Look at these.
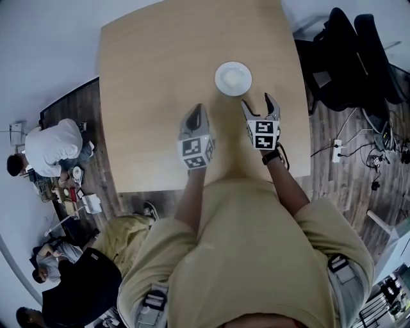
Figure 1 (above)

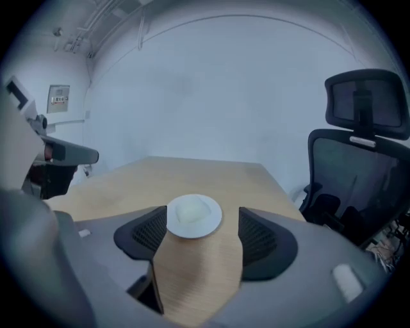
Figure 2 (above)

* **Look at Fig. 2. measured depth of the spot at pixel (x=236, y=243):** 158 millimetres.
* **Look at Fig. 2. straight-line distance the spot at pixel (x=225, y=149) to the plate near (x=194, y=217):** 536 millimetres.
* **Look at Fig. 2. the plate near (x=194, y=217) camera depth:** 228 millimetres.
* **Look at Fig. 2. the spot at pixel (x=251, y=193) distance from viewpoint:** 324 millimetres.
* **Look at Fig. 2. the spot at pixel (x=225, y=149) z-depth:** 678 millimetres.
